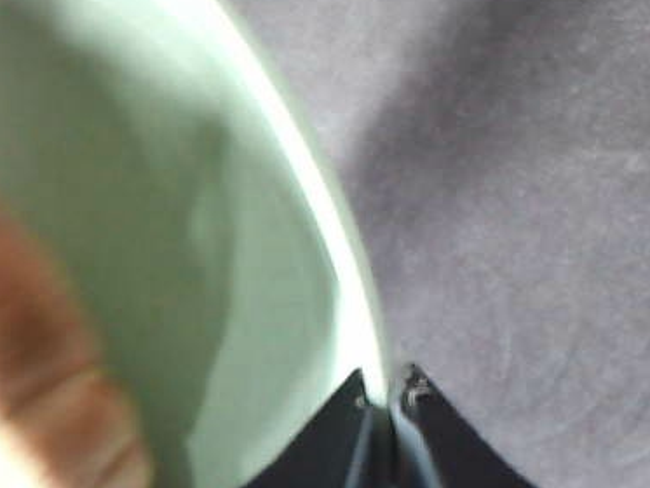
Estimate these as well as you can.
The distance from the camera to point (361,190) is 13.1 inches.
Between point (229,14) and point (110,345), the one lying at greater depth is point (110,345).
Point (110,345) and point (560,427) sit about 6.4 inches from each other.
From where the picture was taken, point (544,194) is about 11.4 inches away.
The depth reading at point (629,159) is 10.9 inches.
